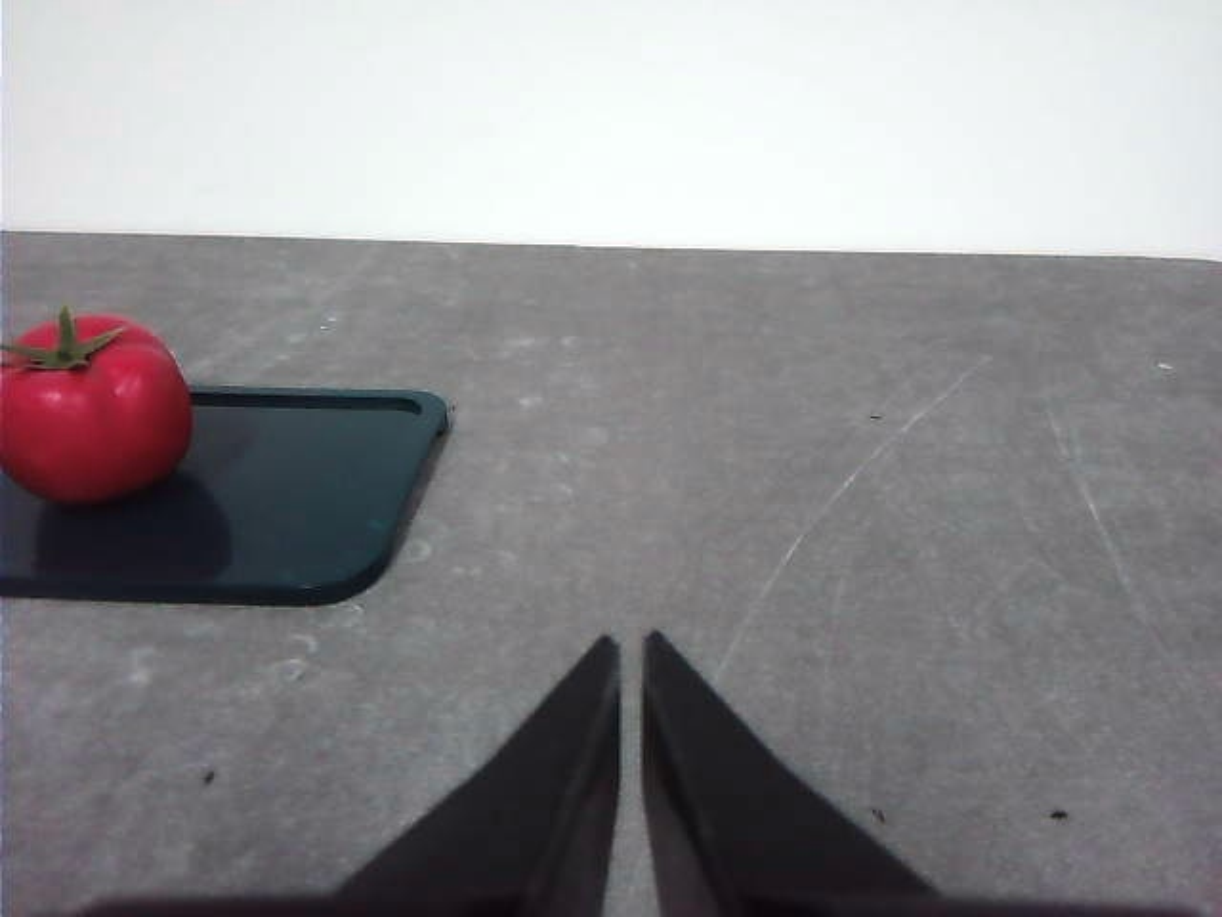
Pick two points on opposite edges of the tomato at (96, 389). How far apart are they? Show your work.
True size ≈ 8.0 cm
Opposite edges: (96, 316), (96, 501)
Apparent size = 501 - 316 = 185 px
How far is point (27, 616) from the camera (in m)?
0.31
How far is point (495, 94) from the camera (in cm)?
64.4
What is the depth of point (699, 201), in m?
0.68
